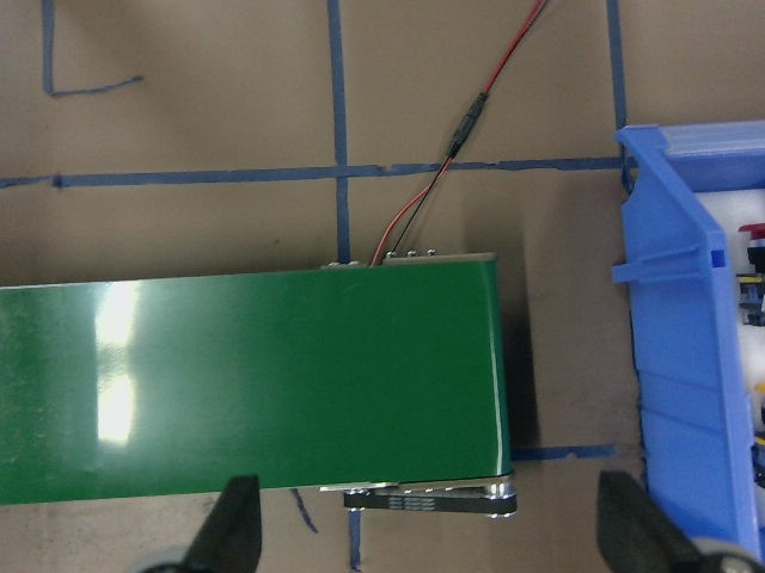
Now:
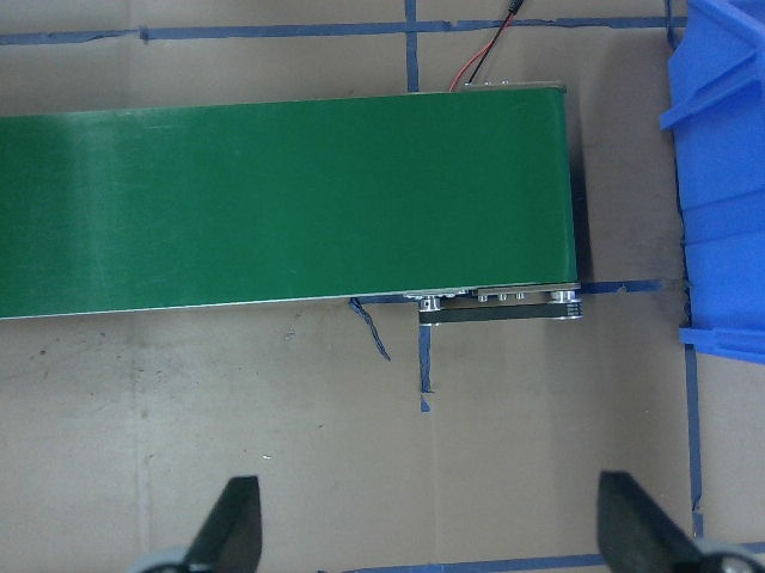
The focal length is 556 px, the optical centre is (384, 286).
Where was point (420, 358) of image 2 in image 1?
[349, 531]
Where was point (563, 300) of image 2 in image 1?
[496, 495]
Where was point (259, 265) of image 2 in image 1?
[160, 458]
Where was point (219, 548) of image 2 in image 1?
on the gripper
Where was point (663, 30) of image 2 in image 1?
[617, 171]
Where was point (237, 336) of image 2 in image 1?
[153, 506]
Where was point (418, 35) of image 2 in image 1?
[350, 180]
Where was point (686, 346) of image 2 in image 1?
hidden
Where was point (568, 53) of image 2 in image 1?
[513, 197]
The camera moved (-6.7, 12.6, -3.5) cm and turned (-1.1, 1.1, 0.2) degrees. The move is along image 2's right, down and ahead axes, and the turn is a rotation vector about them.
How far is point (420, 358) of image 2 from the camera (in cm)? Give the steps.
Same point in image 1: (349, 531)
Lens distortion: small
With the camera's turn undone = (349, 531) rotated by (1.1, -1.1, -0.2) degrees = (339, 519)
Disparity in y = 519 − 358 = 161 px
Pixels from centre = 519 − 286 = 233 px
Depth = (focal length × move down − pixels from centre × move ahead) ÷ disparity = (556 × 12.6 − 233 × (-3.5)) ÷ 161 = (7005.6 − (-815.5)) ÷ 161 = 7821.1 ÷ 161 = 48.6 cm
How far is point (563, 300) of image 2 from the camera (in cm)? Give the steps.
Same point in image 1: (496, 495)
Lens distortion: small
With the camera's turn undone = (496, 495) rotated by (1.1, -1.1, -0.2) degrees = (485, 482)
Disparity in y = 482 − 300 = 182 px
Pixels from centre = 482 − 286 = 196 px
Depth = (focal length × move down − pixels from centre × move ahead) ÷ disparity = (556 × 12.6 − 196 × (-3.5)) ÷ 182 = (7005.6 − (-686)) ÷ 182 = 7691.6 ÷ 182 = 42.3 cm
